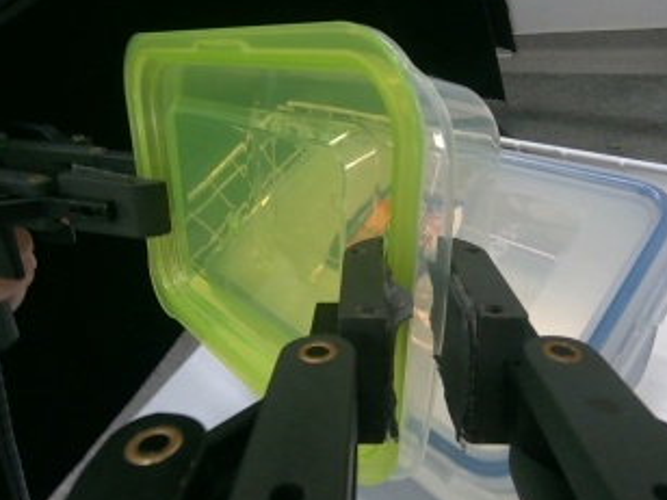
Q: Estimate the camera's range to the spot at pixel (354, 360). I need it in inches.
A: 2.6
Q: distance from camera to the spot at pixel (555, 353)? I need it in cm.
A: 6.6
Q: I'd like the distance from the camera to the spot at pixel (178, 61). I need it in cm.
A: 17.9
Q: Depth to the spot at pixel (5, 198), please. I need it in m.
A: 0.190
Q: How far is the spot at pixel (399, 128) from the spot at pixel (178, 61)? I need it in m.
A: 0.125
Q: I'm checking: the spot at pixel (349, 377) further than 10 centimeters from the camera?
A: nope
